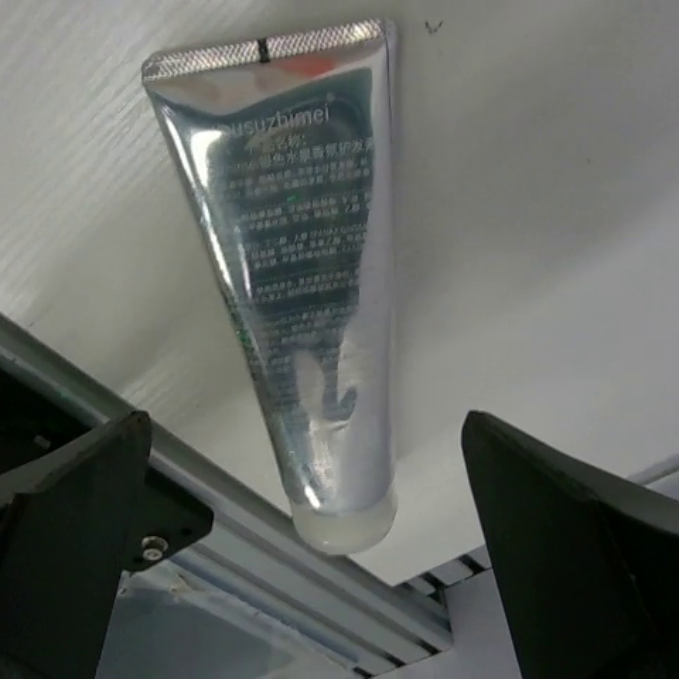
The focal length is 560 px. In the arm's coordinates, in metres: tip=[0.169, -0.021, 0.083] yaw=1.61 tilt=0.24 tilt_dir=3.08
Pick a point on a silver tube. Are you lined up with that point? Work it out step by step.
Silver tube: pixel (277, 123)
Going straight down, the gripper lands at: (300, 312)
Error right in the image ≈ -0.005 m
Error up in the image ≈ 0.059 m
Image right, in the arm's axes = (cos(yaw), sin(yaw)) = (cos(1.61), sin(1.61)) = (-0.039, 0.999)
Image up, in the arm's axes = (-sin(yaw), cos(yaw)) = (-0.999, -0.039)
Move = error right × image right + error up × image up = -0.005 × (-0.039, 0.999) + 0.059 × (-0.999, -0.039) = (-0.059, -0.007) m
Target = tip + move = (0.169, -0.021) + (-0.059, -0.007) = (0.110, -0.028) m
Length of the move = √((-0.059)² + (-0.007)²) = 0.059 m
Lined up (within 0.02 m)? 0.059 ≥ 0.02, so no
